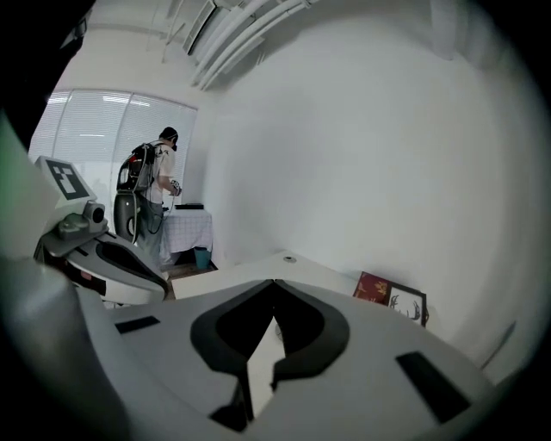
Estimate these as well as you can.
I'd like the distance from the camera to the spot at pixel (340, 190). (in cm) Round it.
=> about 55 cm
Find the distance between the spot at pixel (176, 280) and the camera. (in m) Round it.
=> about 0.34 m
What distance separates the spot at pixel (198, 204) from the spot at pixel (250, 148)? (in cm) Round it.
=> about 136 cm
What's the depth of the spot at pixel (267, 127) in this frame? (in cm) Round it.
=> about 87 cm
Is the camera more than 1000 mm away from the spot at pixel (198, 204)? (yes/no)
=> yes
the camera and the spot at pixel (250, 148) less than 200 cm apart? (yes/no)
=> yes
